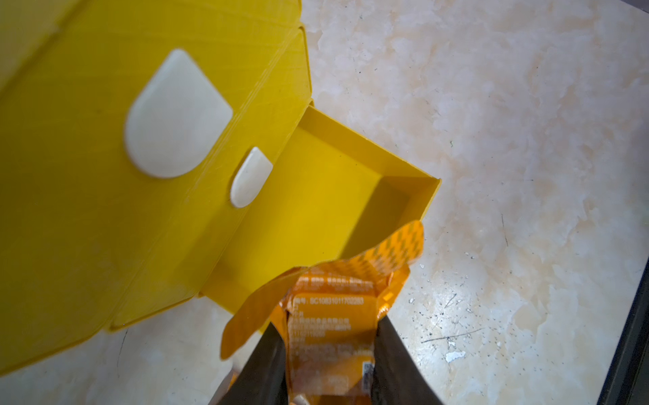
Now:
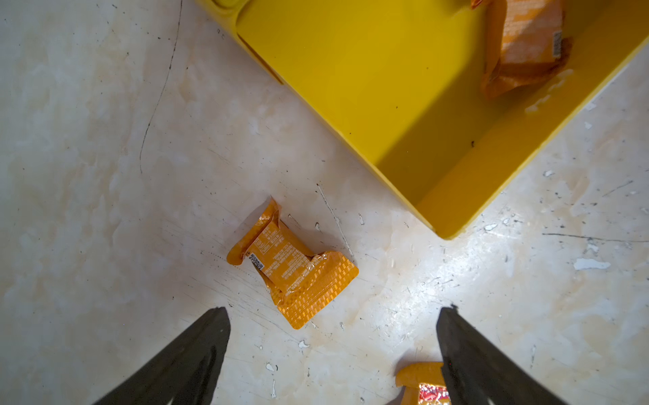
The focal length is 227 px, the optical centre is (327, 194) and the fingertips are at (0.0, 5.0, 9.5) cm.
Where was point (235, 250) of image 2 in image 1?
out of view
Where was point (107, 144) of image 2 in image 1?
[86, 358]
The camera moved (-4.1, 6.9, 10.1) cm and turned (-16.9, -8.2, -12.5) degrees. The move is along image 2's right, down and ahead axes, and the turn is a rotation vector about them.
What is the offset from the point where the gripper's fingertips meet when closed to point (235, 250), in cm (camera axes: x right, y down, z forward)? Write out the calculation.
In image 1: out of view, so can't triangulate
Depth ≈ 16.8 cm
Right of the camera ≈ -6.8 cm
Down from the camera ≈ 3.9 cm
From the fingertips = (right, down, depth) − fingertips = (-6.8, 3.9, 16.8) − (0.0, 5.0, 9.5) = (-6.8, -1.1, 7.3) cm
Between the fingers? no
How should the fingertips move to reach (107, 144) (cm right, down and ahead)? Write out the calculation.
In image 1: (86, 358)
Lens distortion: small, but non-square pixels can throw off triangulation
Depth ≈ 19.6 cm
Right of the camera ≈ -19.0 cm
Down from the camera ≈ -4.0 cm
From the fingertips = (right, down, depth) − fingertips = (-19.0, -4.0, 19.6) − (0.0, 5.0, 9.5) = (-19.0, -9.0, 10.1) cm
Between the fingers? no
